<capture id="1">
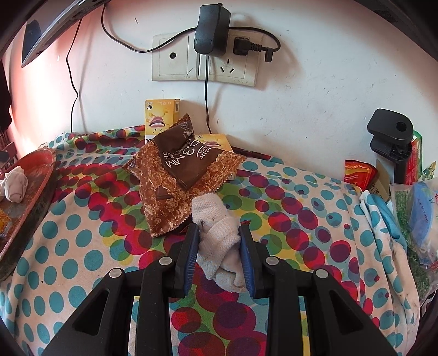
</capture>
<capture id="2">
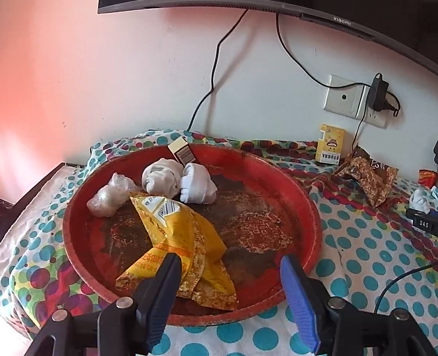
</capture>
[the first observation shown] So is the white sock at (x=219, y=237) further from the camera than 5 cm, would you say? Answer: yes
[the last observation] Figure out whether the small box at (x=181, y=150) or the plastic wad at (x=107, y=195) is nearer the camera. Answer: plastic wad
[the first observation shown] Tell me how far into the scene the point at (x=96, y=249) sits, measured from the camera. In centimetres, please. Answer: 13.1
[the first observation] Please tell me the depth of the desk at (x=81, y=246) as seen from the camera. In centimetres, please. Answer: 12.9
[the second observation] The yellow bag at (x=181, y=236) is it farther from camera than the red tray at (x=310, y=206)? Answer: no
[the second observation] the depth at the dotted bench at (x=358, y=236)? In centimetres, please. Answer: 29.6
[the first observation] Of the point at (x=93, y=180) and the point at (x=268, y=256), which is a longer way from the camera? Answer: point at (x=93, y=180)
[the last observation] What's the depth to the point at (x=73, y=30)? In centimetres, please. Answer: 44.8
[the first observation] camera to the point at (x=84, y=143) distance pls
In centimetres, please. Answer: 25.9
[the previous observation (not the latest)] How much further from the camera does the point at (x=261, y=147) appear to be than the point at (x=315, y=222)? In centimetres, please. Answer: 8.9
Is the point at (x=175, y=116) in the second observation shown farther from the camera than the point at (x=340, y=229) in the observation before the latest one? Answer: yes
